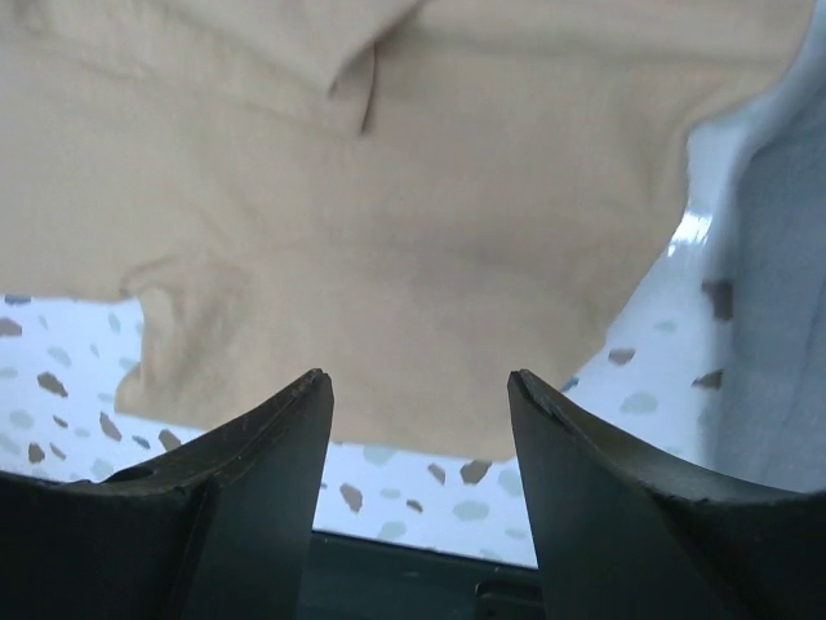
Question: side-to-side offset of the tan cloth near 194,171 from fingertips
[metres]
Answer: Something like 0.095 metres left.

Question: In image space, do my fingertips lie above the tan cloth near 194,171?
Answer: No.

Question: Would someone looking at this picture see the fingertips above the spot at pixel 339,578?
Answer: Yes.

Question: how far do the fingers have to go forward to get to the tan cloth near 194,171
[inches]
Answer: Approx. 4.0 inches.

